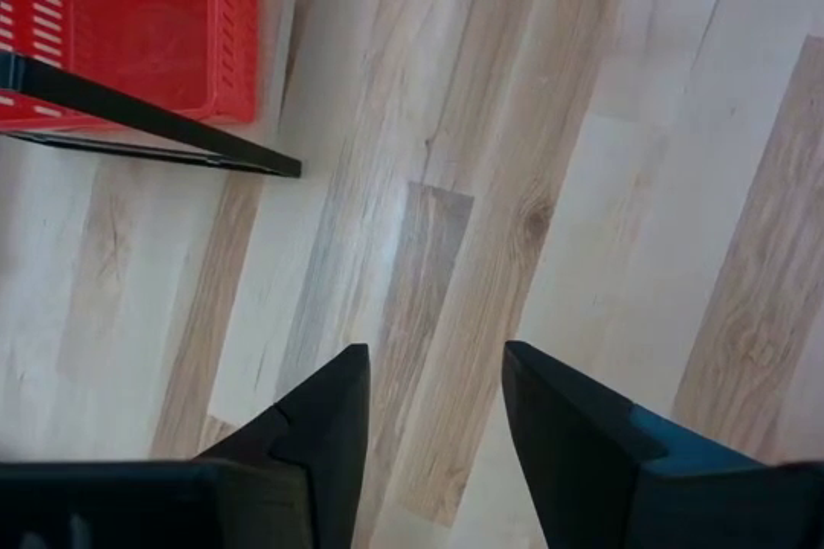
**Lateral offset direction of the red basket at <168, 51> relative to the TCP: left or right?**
Left.

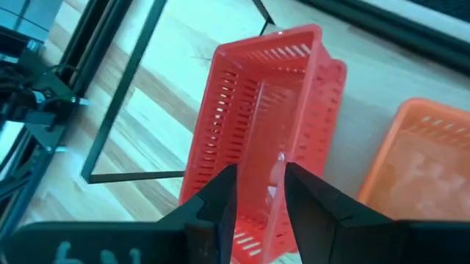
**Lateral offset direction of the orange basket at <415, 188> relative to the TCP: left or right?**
Right.

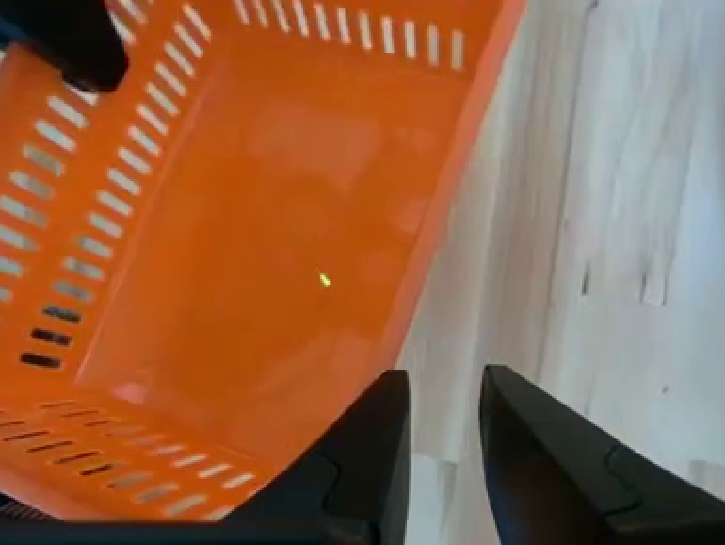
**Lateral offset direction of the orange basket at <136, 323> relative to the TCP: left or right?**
Left.

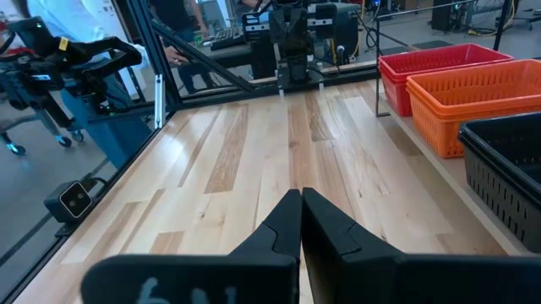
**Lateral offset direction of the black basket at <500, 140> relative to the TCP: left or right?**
Right.

